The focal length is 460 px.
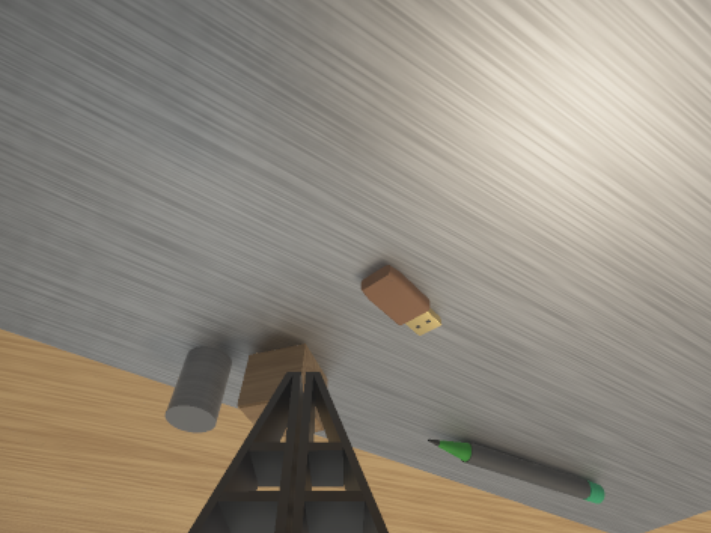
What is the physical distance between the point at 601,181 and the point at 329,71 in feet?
0.325

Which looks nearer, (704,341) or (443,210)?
(443,210)

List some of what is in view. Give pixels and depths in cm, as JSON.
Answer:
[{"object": "cylinder", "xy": [199, 390], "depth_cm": 20.4}, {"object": "USB stick", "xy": [399, 300], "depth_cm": 18.9}, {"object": "cube", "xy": [268, 377], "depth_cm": 20.9}, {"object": "marker", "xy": [523, 470], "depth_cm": 27.8}]

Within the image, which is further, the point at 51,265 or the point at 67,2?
the point at 51,265

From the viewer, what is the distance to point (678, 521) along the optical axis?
1.133 feet

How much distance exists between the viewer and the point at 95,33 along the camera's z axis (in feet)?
0.430

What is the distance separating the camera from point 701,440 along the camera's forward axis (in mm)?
269

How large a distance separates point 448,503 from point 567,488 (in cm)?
8.6

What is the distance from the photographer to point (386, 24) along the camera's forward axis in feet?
0.422

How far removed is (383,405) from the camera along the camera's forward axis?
0.252m

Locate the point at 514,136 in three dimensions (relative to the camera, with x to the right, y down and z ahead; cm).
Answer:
(5.1, -4.2, 14.9)

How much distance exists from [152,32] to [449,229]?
11.5cm

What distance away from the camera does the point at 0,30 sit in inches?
5.15

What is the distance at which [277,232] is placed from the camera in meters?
0.176

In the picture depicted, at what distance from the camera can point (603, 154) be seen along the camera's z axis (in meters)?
0.153

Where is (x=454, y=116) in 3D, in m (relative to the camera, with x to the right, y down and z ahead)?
(0.031, -0.047, 0.145)

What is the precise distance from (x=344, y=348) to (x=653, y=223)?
5.38 inches

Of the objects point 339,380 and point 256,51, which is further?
point 339,380
